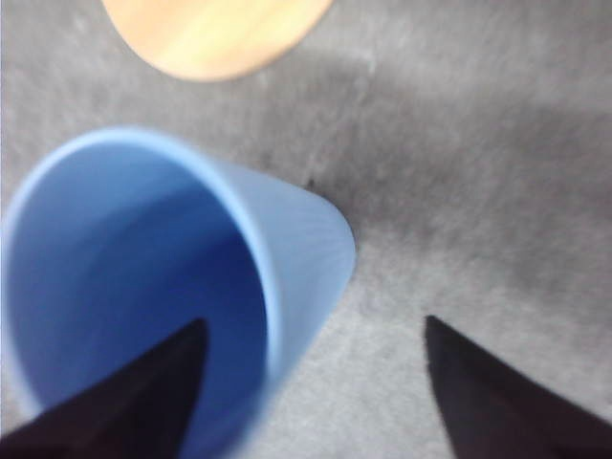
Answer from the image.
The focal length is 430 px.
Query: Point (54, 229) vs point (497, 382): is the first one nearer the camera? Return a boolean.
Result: False
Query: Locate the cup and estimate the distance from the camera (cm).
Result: (143, 287), 15.4 centimeters
